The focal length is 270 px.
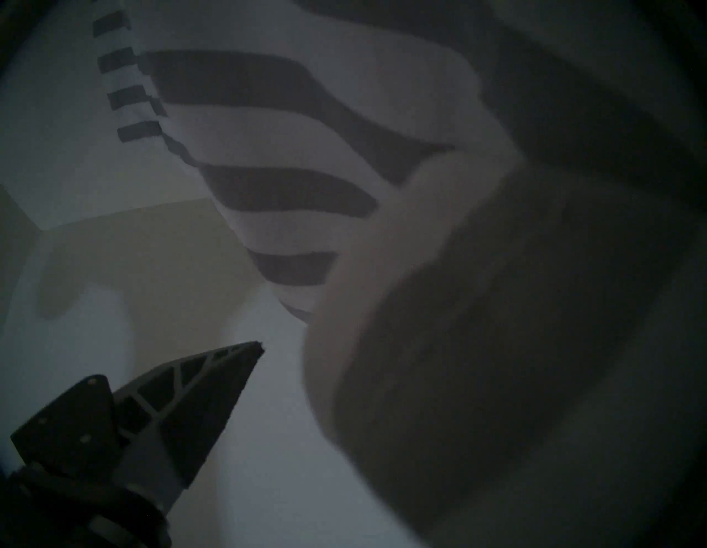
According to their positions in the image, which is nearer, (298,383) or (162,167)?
(298,383)

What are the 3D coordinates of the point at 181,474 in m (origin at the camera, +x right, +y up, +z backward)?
(-0.045, -0.055, -0.060)

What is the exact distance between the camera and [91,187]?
0.37 metres

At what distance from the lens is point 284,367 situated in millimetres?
286

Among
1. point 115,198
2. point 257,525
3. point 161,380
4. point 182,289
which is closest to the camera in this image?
point 161,380

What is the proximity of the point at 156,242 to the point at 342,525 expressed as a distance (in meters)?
0.44

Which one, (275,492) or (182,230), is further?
(182,230)

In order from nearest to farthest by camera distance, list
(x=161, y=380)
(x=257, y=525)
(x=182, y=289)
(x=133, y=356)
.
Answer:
(x=161, y=380) < (x=257, y=525) < (x=133, y=356) < (x=182, y=289)

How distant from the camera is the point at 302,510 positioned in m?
0.21

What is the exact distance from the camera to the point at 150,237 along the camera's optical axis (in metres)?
0.39

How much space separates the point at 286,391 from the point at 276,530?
13.1 centimetres

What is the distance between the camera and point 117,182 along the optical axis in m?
0.38

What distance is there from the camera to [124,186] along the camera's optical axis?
386 millimetres

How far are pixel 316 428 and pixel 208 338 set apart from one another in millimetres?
162

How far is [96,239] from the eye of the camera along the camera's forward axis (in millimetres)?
395

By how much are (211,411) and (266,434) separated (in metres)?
0.21

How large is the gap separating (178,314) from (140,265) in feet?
0.40

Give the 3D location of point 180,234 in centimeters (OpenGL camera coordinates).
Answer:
(-26.0, 5.4, -39.2)

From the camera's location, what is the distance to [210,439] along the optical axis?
7.5 cm

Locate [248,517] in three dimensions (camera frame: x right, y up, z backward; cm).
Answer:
(-9.3, -22.9, -20.6)

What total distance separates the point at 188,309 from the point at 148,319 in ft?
0.19

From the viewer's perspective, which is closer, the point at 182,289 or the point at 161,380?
the point at 161,380

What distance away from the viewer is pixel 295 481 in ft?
0.74
